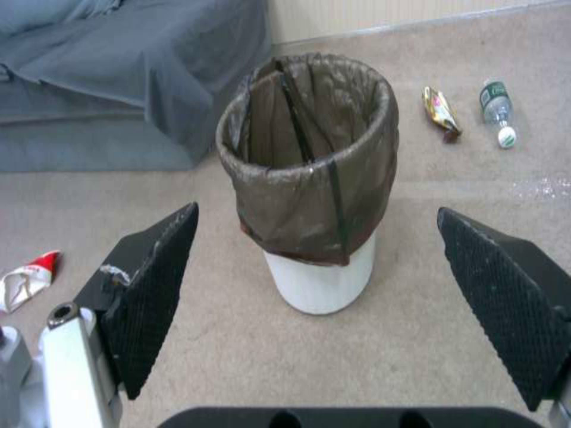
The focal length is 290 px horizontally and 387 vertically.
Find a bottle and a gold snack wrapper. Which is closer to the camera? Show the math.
Bottle: pixel (494, 101), depth ≈ 69.7 cm
Gold snack wrapper: pixel (437, 106), depth ≈ 79.9 cm
Depths: 69.7 < 79.9
Closer: bottle
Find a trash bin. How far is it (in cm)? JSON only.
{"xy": [308, 129], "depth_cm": 56.5}
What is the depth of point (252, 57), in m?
1.146
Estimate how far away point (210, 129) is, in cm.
94.3
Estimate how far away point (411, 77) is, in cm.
96.4
